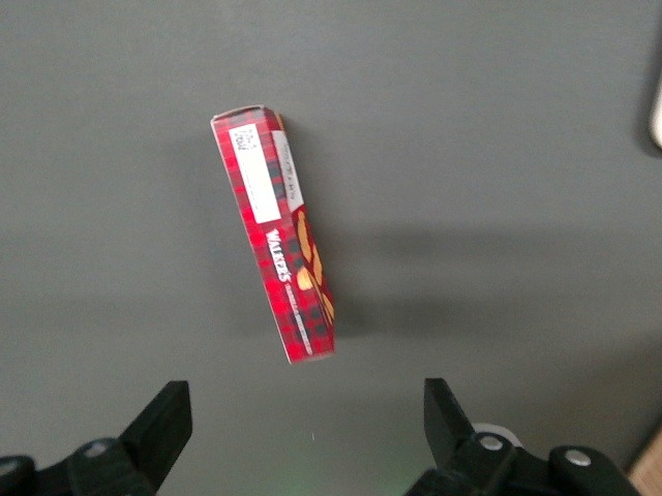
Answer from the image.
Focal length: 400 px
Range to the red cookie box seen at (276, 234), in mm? 317 millimetres.
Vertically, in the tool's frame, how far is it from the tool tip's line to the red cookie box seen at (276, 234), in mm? Up by 41 millimetres.
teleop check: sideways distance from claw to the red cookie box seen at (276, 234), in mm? Left by 32 millimetres.
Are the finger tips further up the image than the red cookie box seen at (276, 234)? No.
